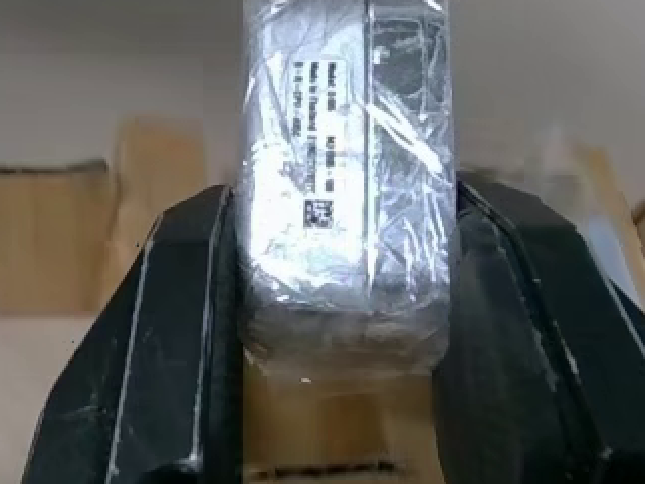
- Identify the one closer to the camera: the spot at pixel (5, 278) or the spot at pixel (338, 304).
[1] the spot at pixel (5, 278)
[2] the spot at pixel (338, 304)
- [2]
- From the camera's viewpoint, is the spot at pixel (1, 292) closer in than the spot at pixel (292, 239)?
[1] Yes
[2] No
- [2]
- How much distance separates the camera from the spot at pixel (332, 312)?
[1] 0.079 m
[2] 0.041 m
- [1]
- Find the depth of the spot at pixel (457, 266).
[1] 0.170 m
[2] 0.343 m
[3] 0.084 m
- [3]
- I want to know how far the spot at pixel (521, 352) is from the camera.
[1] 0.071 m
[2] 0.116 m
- [1]
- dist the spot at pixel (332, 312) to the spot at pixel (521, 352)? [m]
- 0.018 m.
